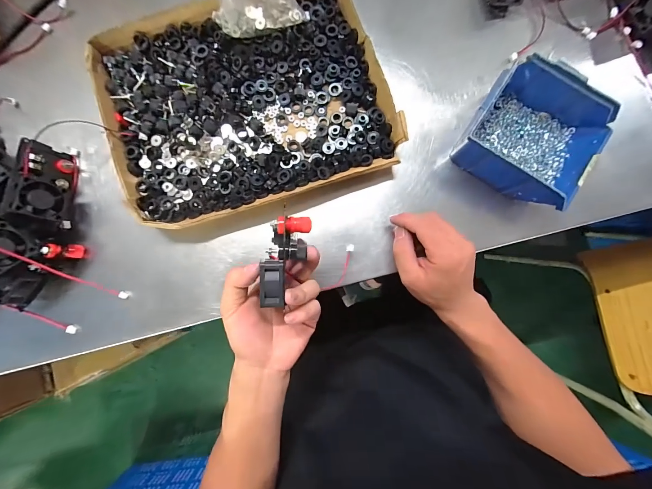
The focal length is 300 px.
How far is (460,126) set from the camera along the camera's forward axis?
38.0cm

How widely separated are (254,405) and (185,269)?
0.589ft

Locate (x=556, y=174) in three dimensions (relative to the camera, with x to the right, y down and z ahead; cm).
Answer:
(27.2, -8.2, 35.3)

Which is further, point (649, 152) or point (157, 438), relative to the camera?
point (157, 438)

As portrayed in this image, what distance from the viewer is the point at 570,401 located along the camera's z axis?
12.25 inches

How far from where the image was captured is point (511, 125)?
377mm

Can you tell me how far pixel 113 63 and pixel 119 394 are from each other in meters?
1.187

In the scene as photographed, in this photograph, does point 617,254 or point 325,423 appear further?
point 617,254

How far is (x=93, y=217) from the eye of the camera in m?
0.368

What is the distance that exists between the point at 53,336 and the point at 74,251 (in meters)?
0.104

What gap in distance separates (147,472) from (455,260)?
3.900ft

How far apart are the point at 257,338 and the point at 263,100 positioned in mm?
278

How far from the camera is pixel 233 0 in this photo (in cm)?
33.3

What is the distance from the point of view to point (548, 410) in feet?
0.997

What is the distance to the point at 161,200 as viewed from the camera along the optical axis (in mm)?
347

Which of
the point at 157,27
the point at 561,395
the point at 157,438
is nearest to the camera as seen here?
the point at 561,395

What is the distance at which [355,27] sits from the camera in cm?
35.8

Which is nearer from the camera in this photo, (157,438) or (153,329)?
(153,329)

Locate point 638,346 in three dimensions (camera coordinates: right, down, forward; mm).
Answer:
(714, 233, 684)

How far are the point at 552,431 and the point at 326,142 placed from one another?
1.254ft

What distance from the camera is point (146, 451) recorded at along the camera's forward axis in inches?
43.30

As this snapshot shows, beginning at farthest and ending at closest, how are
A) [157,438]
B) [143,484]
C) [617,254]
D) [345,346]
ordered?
[157,438], [143,484], [617,254], [345,346]

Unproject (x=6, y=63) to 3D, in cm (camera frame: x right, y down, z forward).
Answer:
(-39.1, -22.1, 36.6)
